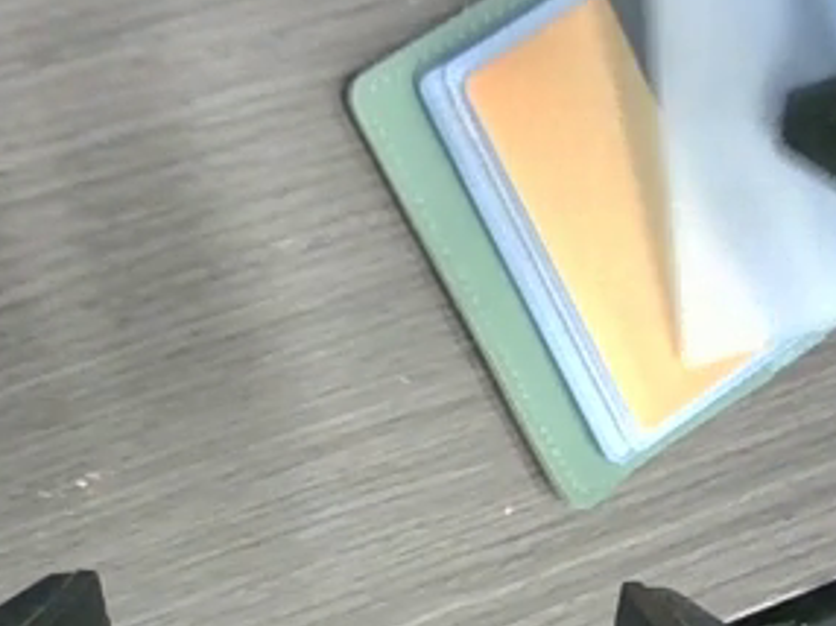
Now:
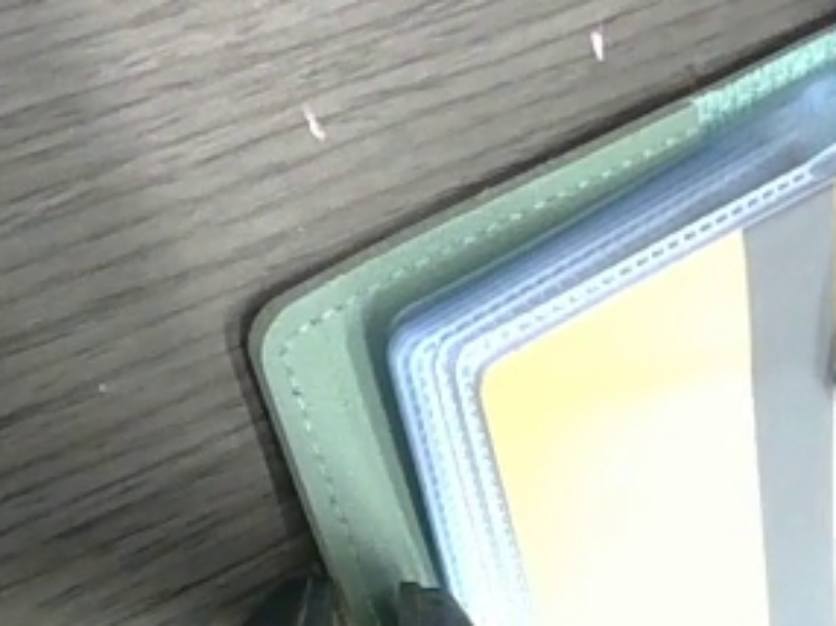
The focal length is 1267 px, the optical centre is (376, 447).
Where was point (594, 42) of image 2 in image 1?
out of view
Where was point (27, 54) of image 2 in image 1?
out of view
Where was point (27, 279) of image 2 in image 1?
out of view
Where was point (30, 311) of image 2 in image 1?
out of view
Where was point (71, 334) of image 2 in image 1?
out of view
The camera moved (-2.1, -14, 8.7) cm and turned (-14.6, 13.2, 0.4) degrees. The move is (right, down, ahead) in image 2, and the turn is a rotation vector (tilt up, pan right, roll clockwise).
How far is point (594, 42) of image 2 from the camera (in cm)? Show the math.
Same point in image 1: out of view, so can't triangulate
Depth by eye ≈ 13.6 cm
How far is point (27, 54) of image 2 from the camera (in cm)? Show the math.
Same point in image 1: out of view, so can't triangulate
Depth by eye ≈ 10.6 cm
